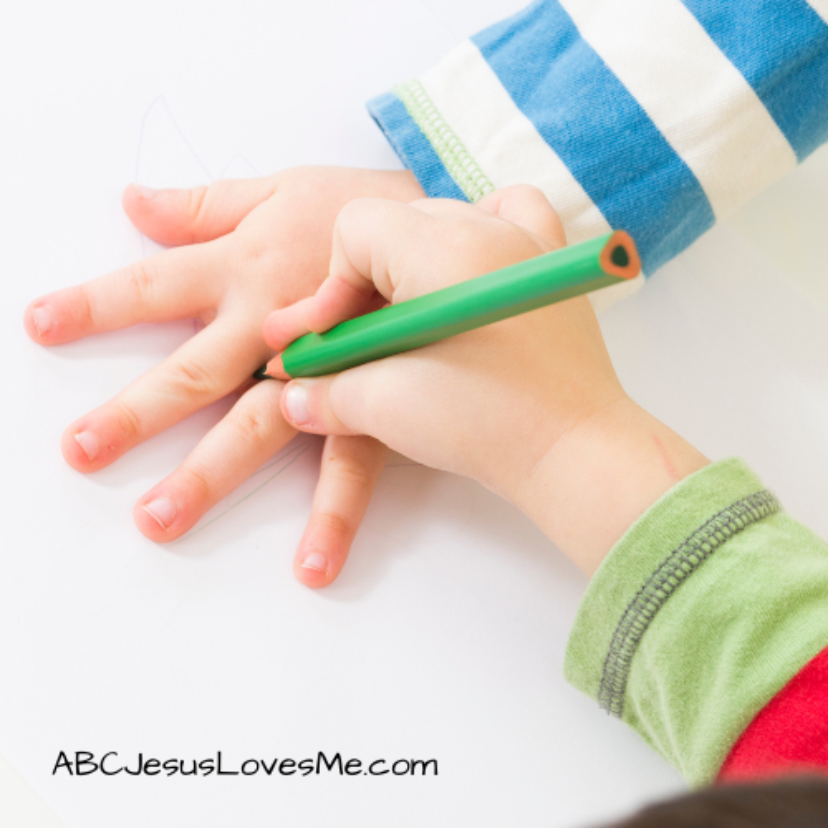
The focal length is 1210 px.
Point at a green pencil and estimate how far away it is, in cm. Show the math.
Location: (464, 307)
Edge pixels: (259, 373), (636, 250)
Size in the image = √((636 − 259)² + (373 − 250)²) = 397 px
Actual size ≈ 10.0 cm
Depth = focal length × actual size ÷ size in the image = 1210 × 10.0 ÷ 397 = 30.5 cm
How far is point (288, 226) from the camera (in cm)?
40.7
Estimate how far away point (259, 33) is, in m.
0.449
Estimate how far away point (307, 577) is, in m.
0.372
